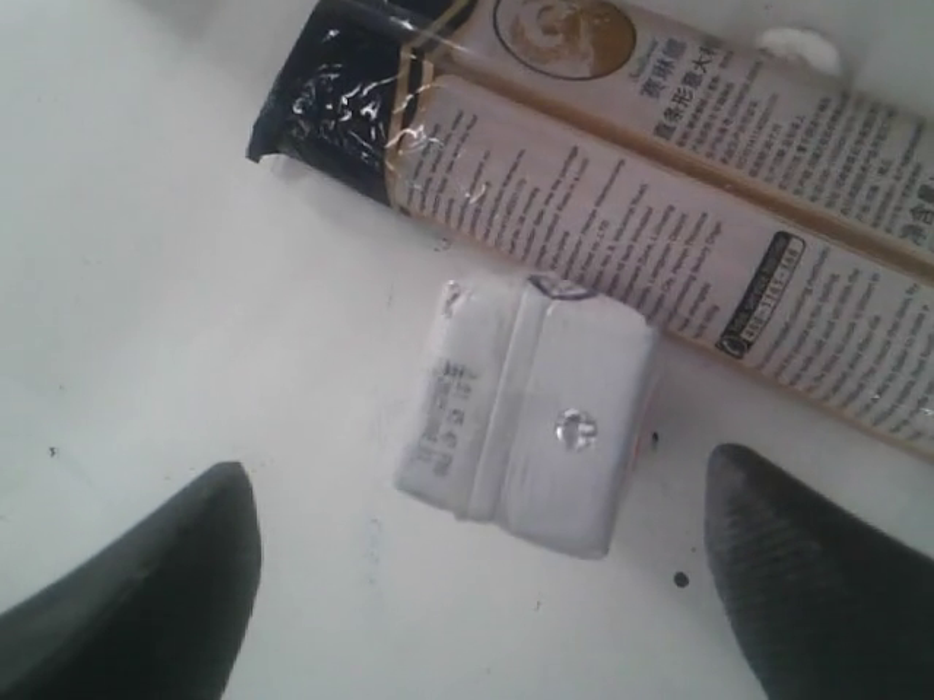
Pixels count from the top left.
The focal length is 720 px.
Does the small white-blue carton at 527,414 sit on the left-hand side of the gripper in this picture? True or false?
false
What planar move lines the claw up with the long navy packet at 657,220, no forward motion? Report lengths in cm. No need to be exact. Tell me briefly.
5cm right and 3cm up, roughly.
Relative to the claw's center line in the wrist camera, how far up or down is the small white-blue carton at 527,414? Report lengths in cm. No need to be exact. Answer in a sentence.
Jog 1cm up.
